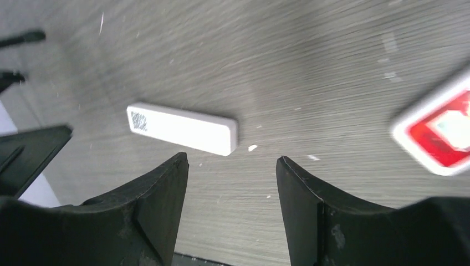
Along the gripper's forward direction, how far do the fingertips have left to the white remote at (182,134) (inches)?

Roughly 3.6 inches

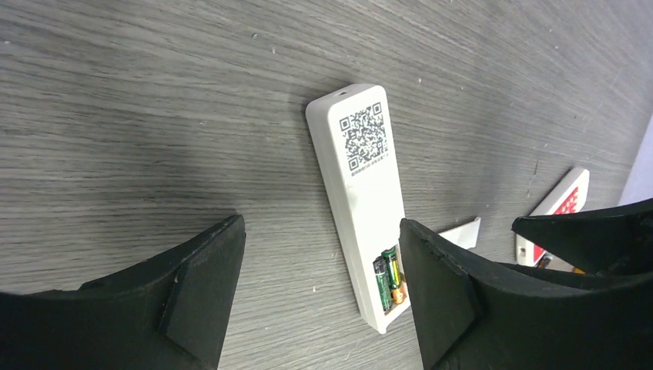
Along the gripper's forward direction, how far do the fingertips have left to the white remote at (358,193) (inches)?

Roughly 0.8 inches

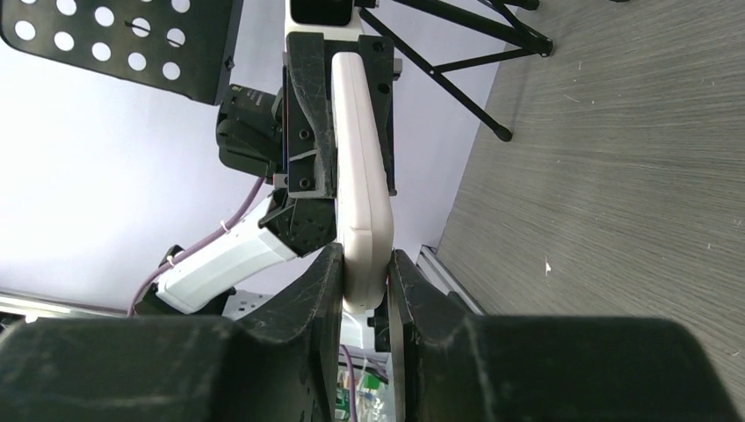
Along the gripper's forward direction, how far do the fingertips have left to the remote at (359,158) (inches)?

Roughly 1.1 inches

